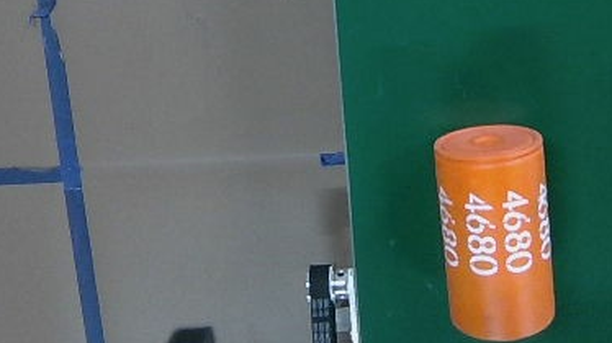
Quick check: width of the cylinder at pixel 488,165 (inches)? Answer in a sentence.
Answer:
Side to side, the width of the cylinder at pixel 488,165 is about 1.8 inches.
